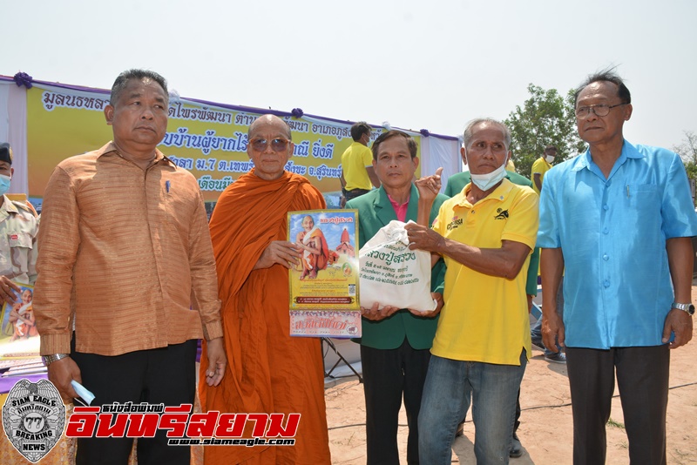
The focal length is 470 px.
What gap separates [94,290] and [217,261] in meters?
0.91

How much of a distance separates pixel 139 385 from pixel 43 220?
0.90 m

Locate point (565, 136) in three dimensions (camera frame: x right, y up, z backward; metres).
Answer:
(14.55, 6.44, -31.52)

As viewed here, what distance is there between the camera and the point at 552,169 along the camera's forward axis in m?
2.71

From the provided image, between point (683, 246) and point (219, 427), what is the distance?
2.79 meters

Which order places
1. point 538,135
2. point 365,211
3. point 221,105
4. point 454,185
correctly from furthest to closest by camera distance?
point 538,135, point 221,105, point 454,185, point 365,211

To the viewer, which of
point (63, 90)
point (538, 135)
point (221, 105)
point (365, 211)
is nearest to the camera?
point (365, 211)

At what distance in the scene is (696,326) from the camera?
8430 millimetres

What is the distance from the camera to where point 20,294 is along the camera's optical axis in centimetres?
326

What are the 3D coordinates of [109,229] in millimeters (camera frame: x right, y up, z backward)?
(-1131, 14, -2227)

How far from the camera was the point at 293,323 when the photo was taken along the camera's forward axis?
2.75 m

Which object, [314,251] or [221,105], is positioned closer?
[314,251]

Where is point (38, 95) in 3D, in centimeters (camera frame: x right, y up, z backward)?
(-416, 184, -632)

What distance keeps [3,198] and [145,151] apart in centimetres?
254

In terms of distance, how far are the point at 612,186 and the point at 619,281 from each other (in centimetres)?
50

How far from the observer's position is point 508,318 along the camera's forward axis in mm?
2445

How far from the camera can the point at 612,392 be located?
2467 mm

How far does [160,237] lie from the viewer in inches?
93.0

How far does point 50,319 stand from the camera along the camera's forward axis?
82.8 inches

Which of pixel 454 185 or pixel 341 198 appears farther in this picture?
pixel 341 198

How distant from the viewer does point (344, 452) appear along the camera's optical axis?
3848 mm

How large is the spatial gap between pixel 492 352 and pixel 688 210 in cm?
120

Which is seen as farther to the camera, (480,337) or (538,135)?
(538,135)
